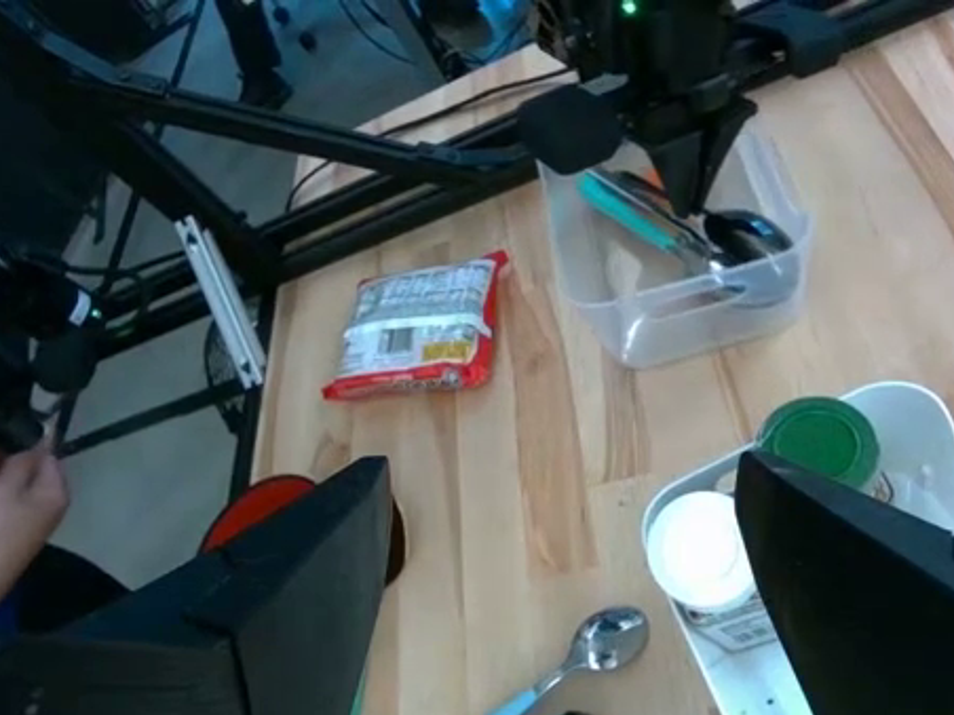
If the image were cropped to keep only x < width / 2, would the green-lidded jar at (819, 433) be cut out? Answer: yes
The white tray at (754, 684) sits toward which compass direction, east or west, if this photo was taken with the camera level and looking north? Answer: east
Would panning the wrist camera slightly left bring the green-lidded jar at (819, 433) nearer the image centre? Answer: no
